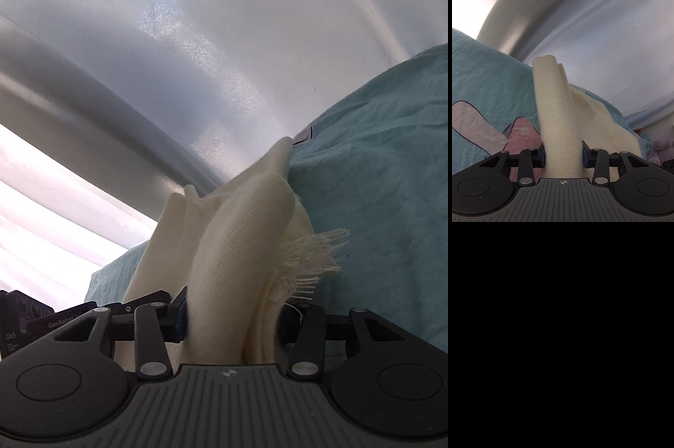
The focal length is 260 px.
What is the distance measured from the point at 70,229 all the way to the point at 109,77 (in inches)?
17.28

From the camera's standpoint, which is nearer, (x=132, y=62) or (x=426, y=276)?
(x=426, y=276)

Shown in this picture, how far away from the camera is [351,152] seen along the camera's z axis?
18.4 cm

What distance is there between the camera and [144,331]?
74 millimetres

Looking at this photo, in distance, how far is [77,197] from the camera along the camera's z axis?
1.573 feet

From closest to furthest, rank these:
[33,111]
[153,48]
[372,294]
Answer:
[372,294] → [153,48] → [33,111]

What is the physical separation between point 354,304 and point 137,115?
359mm

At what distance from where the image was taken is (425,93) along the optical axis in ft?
0.486

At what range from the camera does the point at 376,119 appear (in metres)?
0.187

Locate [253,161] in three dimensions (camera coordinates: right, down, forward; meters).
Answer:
(0.046, -0.099, 0.396)

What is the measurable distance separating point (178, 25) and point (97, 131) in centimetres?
20.4

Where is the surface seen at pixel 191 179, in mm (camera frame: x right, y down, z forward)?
(-55, -75, 430)

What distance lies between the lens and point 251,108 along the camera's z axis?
32.5 cm

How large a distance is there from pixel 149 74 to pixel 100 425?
357 mm

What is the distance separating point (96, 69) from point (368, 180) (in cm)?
35.3

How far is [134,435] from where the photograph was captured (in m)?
0.034

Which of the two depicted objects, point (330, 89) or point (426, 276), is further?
point (330, 89)

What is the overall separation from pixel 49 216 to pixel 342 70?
26.43 inches

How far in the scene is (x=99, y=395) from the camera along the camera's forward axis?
4.2 cm

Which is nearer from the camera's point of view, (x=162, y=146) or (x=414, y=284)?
(x=414, y=284)

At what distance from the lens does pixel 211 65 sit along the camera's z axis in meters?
0.279

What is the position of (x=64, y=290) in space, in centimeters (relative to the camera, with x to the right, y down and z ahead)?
(-60.8, 24.4, 82.0)

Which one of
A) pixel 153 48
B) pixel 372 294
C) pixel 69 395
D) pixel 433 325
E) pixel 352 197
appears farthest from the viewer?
pixel 153 48
